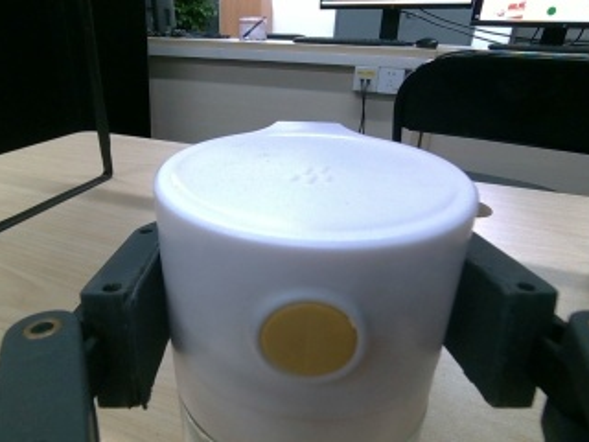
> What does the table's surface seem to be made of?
It seems to be made of light wood or a wood-look laminate.
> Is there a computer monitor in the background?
Yes, parts of monitors can be seen at the top of the photo.
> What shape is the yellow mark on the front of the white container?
Round, like a circle or oval
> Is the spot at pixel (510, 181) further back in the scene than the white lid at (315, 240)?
Yep
